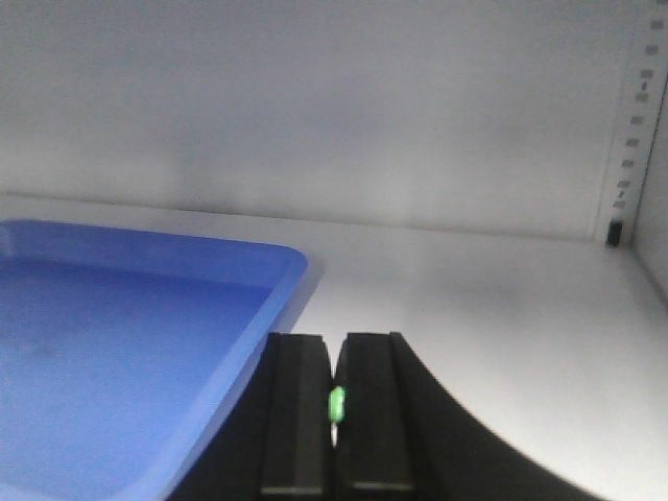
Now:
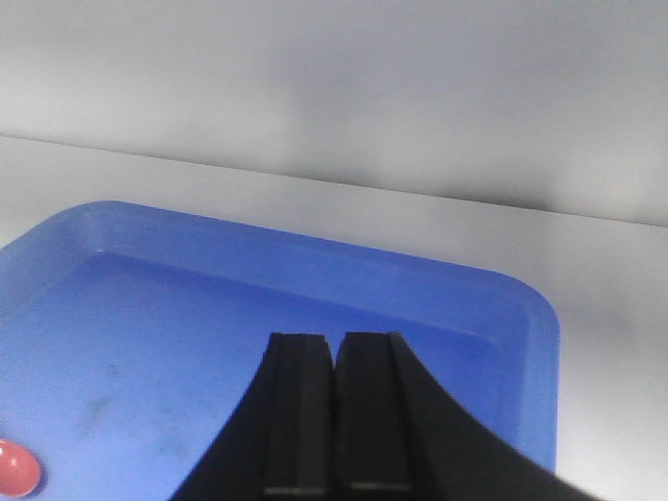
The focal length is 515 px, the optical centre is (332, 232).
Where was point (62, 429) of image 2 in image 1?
out of view
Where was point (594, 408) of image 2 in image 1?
[328, 319]
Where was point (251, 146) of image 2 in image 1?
[144, 187]
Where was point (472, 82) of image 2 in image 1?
[290, 134]
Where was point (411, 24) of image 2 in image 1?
[245, 96]
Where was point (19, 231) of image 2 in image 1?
out of view
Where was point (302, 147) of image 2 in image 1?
[181, 186]
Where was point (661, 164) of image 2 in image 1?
[415, 184]
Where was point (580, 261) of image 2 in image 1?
[360, 248]
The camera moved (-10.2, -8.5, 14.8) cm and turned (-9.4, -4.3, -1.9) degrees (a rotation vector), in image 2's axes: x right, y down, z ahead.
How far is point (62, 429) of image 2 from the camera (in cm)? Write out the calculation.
In image 1: out of view, so can't triangulate
Estimated depth: about 25.1 cm
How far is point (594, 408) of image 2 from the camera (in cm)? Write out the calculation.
In image 1: (328, 319)
Lens distortion: small
With the camera's turn undone = (328, 319) rotated by (9.4, 4.3, 1.9) degrees = (365, 234)
Disparity in x = 365 - 594 = -229 px
Pixels from centre = 365 - 332 = 33 px
Depth = (focal length * move right - pixels from centre * move ahead) / disparity = (515 * (-10.2) - 33 * 14.8) / (-229) = (-5253 - 488.4) / (-229) = -5741.4 / (-229) = 25.1 cm
